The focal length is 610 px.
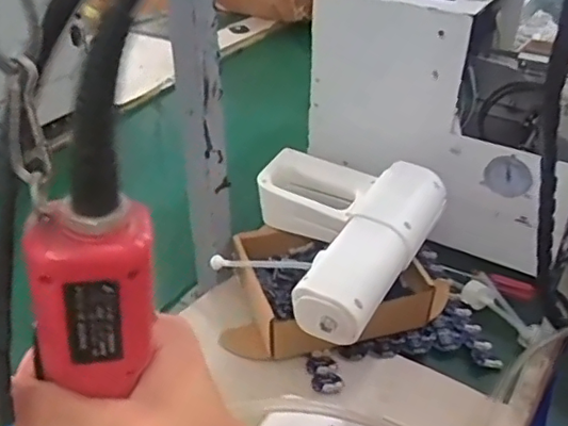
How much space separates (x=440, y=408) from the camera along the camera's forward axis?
53.6 cm

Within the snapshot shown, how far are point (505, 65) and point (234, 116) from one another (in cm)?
76.4

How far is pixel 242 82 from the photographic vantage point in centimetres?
136.1

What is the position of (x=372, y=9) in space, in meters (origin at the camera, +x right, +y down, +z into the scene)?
(0.089, -0.207, 0.621)

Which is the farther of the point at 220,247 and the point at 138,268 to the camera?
the point at 220,247

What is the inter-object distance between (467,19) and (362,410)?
377mm

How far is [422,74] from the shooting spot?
25.25 inches

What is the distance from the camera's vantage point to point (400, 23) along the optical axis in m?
0.613

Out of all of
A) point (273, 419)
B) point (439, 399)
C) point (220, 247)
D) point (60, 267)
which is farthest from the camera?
point (220, 247)

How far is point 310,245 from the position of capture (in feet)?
2.189

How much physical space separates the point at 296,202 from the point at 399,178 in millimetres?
106

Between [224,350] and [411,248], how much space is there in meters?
0.204

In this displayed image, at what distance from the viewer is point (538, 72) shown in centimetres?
66.6

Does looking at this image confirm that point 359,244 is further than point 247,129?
No

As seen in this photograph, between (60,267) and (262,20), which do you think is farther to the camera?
(262,20)

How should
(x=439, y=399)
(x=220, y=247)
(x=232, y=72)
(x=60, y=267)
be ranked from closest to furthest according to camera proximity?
1. (x=60, y=267)
2. (x=439, y=399)
3. (x=220, y=247)
4. (x=232, y=72)

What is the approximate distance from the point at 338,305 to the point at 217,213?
182 millimetres

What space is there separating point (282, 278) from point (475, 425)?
0.226 m

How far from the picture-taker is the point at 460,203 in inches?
27.48

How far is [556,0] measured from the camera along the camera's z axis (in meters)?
1.789

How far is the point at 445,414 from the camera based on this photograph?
0.532 metres

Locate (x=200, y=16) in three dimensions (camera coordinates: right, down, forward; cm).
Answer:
(-6.8, -16.1, 49.5)

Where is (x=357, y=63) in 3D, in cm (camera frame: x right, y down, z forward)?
(7.9, -16.1, 65.9)
